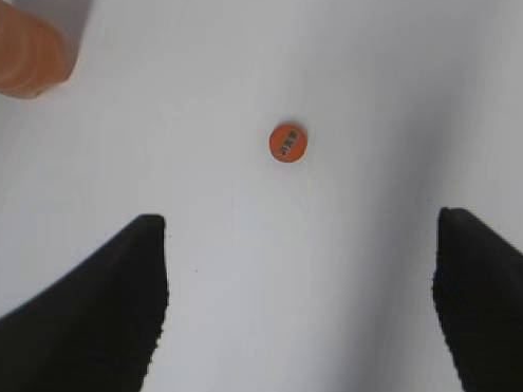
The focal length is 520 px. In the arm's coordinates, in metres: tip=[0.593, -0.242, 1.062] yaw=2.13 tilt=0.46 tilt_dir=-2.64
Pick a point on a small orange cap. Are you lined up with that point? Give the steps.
Small orange cap: pixel (290, 136)
Where the gripper would land: (288, 189)
Offset right in the picture ≈ 0.001 m
Offset up in the picture ≈ 0.039 m
Picture right, in the arm's axes = (cos(yaw), sin(yaw)) = (cos(2.13), sin(2.13)) = (-0.531, 0.848)
Picture up, in the arm's axes = (-sin(yaw), cos(yaw)) = (-0.848, -0.531)
Move = offset right × picture right + offset up × picture up = 0.001 × (-0.531, 0.848) + 0.039 × (-0.848, -0.531) = (-0.034, -0.020) m
Goal = tip + move = (0.593, -0.242) + (-0.034, -0.020) = (0.559, -0.262) m
Length of the move = √((-0.034)² + (-0.020)²) = 0.039 m
Lined up (within 0.02 m)? 0.039 ≥ 0.02, so no
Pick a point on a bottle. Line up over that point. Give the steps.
Bottle: pixel (17, 54)
Where the gripper would land: (288, 189)
Offset right in the picture ≈ -0.172 m
Offset up in the picture ≈ 0.090 m
Picture right, in the arm's axes = (cos(yaw), sin(yaw)) = (cos(2.13), sin(2.13)) = (-0.531, 0.848)
Picture up, in the arm's axes = (-sin(yaw), cos(yaw)) = (-0.848, -0.531)
Move = offset right × picture right + offset up × picture up = -0.172 × (-0.531, 0.848) + 0.090 × (-0.848, -0.531) = (0.015, -0.194) m
Goal = tip + move = (0.593, -0.242) + (0.015, -0.194) = (0.608, -0.436) m
Length of the move = √(0.015² + (-0.194)²) = 0.195 m
Lined up before moving (within 0.02 m)? 0.195 ≥ 0.02, so no
